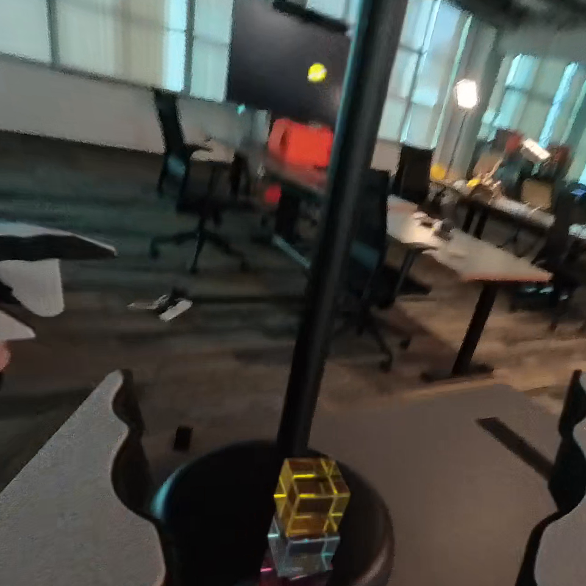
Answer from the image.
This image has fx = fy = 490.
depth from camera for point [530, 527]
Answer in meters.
About 0.52 metres.
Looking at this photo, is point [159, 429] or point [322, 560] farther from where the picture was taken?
Point [159, 429].
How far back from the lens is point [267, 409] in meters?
About 2.15 metres.
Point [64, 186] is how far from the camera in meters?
About 5.07 metres.
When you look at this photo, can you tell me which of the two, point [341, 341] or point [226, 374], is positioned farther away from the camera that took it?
Point [341, 341].
